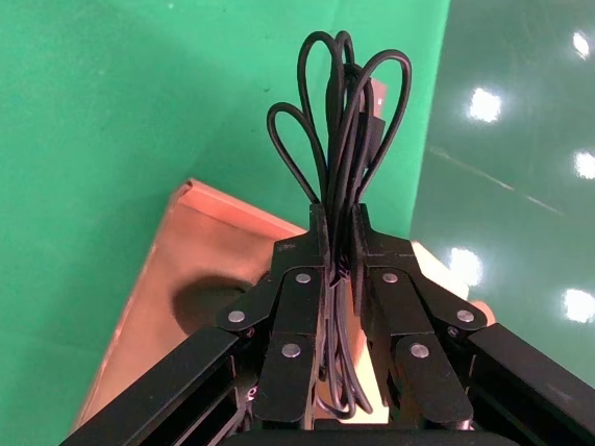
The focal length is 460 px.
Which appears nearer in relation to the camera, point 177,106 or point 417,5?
point 177,106

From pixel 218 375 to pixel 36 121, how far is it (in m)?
0.306

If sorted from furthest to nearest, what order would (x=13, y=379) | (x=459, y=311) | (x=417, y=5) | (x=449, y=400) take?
(x=417, y=5) → (x=13, y=379) → (x=459, y=311) → (x=449, y=400)

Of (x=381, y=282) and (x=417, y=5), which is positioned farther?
(x=417, y=5)

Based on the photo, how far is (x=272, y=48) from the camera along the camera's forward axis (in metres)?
0.434

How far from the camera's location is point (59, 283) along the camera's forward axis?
32.0 centimetres

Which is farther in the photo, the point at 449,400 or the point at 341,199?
the point at 341,199

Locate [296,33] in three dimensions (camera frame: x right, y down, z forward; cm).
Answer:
(-0.1, -18.8, 44.9)

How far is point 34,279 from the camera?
0.312 meters

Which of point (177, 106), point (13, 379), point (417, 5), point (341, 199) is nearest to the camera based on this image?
point (341, 199)

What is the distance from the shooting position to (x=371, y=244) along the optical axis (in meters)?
0.131

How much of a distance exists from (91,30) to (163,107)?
0.253 ft

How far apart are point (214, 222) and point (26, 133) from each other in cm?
14.7

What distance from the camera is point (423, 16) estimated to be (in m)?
0.544

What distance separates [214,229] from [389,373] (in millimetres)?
296

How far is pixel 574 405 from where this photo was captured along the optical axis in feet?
0.250

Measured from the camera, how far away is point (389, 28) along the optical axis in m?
0.514

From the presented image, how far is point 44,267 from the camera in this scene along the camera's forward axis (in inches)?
12.45

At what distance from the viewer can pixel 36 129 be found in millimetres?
326

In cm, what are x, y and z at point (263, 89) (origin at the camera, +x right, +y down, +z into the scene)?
(-3.2, -12.5, 42.2)

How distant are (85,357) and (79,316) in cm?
2.9

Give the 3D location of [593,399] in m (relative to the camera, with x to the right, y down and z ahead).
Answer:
(0.052, 0.031, 0.077)

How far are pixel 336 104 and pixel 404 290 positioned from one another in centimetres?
7.1
